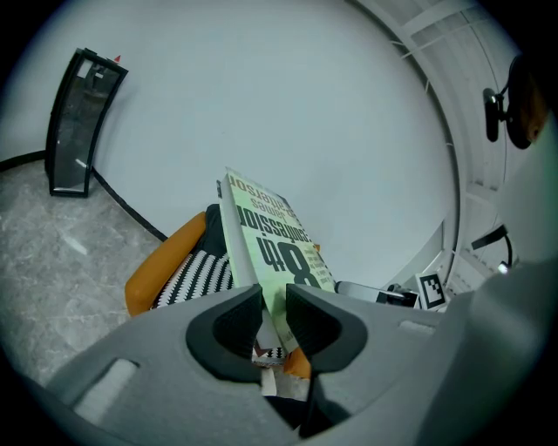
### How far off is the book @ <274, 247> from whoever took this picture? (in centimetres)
Estimated at 14.1 centimetres.

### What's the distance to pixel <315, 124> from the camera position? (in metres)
Approximately 0.385 metres.

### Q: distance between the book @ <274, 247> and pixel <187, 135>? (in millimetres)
I get 545 millimetres.

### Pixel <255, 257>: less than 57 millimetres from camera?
No.

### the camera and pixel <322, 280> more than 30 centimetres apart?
No.

